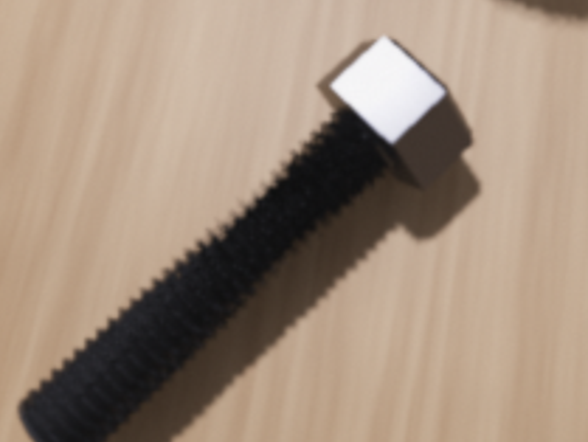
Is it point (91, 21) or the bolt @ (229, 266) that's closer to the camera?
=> The bolt @ (229, 266) is nearer the lens.
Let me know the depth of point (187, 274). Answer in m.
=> Its depth is about 0.182m.
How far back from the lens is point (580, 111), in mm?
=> It's roughly 197mm from the lens.
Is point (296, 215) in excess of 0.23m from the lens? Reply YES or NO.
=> NO
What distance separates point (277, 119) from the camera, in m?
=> Looks like 0.209m.
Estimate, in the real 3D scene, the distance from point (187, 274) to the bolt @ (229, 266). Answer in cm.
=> Around 0.9cm, point to point.
